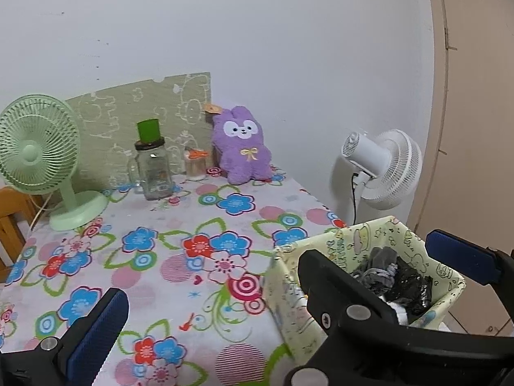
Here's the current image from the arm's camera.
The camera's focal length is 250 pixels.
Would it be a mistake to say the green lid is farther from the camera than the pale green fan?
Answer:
no
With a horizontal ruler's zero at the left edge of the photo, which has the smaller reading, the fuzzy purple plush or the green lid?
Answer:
the green lid
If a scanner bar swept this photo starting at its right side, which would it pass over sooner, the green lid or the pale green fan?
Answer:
the green lid
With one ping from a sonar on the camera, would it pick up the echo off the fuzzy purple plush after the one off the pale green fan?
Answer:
yes
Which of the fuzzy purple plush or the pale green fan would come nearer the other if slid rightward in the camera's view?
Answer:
the pale green fan
